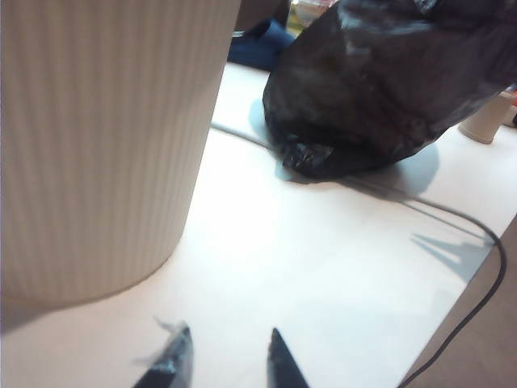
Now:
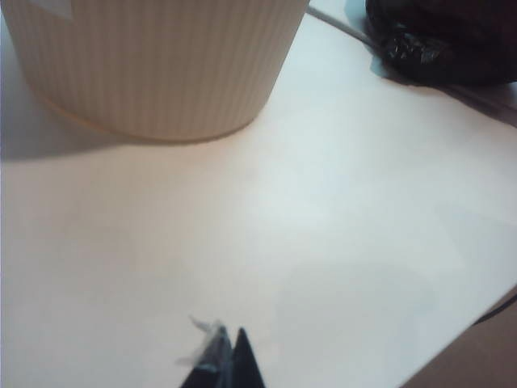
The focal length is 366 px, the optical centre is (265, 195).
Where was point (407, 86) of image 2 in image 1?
[308, 185]
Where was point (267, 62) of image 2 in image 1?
[173, 218]
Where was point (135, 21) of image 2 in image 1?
[47, 231]
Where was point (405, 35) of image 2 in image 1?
[298, 145]
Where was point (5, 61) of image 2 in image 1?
out of view
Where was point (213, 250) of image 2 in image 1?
out of view
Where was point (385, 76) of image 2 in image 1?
[288, 179]
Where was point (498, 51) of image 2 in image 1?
[373, 148]
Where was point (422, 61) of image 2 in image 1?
[314, 167]
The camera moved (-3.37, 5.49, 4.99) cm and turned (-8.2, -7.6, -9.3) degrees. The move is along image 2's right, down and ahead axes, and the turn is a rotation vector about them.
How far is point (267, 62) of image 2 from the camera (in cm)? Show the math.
Same point in image 1: (173, 218)
Lens distortion: small
Without the rotation = (173, 218) rotated by (8.2, 7.6, 9.3) degrees = (225, 155)
Parallax in y = 155 − 62 = 93 px
Pixels from centre = 155 − 195 = -40 px
Depth = (focal length × move down − pixels from centre × move ahead) / parallax = (366 × 5.49 − (-40) × 4.99) / 93 = (2009.34 − (-199.6)) / 93 = 2208.94 / 93 = 23.8 cm
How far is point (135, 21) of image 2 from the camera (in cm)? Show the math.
Same point in image 1: (47, 231)
Lens distortion: small
Without the rotation = (47, 231) rotated by (8.2, 7.6, 9.3) degrees = (109, 148)
Parallax in y = 148 − 21 = 127 px
Pixels from centre = 148 − 195 = -47 px
Depth = (focal length × move down − pixels from centre × move ahead) / parallax = (366 × 5.49 − (-47) × 4.99) / 127 = (2009.34 − (-234.53)) / 127 = 2243.87 / 127 = 17.7 cm
